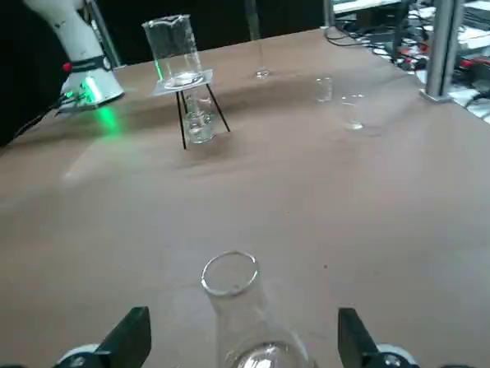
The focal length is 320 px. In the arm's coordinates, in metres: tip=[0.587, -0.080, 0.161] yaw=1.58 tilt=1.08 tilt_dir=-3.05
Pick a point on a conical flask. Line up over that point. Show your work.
Conical flask: at (264, 360)
Spot straight below the gripper: below the image
Error right in the image ≈ -0.018 m
Error up in the image ≈ 0.058 m
Image right, in the arm's axes = (cos(yaw), sin(yaw)) = (cos(1.58), sin(1.58)) = (-0.009, 1.000)
Image up, in the arm's axes = (-sin(yaw), cos(yaw)) = (-1.000, -0.009)
Move = error right × image right + error up × image up = -0.018 × (-0.009, 1.000) + 0.058 × (-1.000, -0.009) = (-0.058, -0.019) m
Goal = tip + move = (0.587, -0.080) + (-0.058, -0.019) = (0.529, -0.099) m
Length of the move = √((-0.058)² + (-0.019)²) = 0.061 m
Lined up before moving (within 0.02 m)? 0.061 ≥ 0.02, so no
